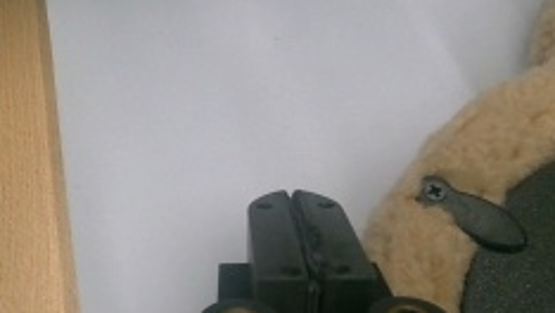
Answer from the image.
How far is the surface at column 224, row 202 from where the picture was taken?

It's roughly 12.7 centimetres from the lens.

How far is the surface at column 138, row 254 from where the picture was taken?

It's roughly 12.0 centimetres from the lens.

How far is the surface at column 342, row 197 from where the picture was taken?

It's roughly 12.7 centimetres from the lens.

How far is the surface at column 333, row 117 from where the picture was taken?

It's roughly 14.1 centimetres from the lens.

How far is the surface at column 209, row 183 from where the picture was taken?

It's roughly 13.0 centimetres from the lens.

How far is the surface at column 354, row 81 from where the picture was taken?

It's roughly 14.7 centimetres from the lens.

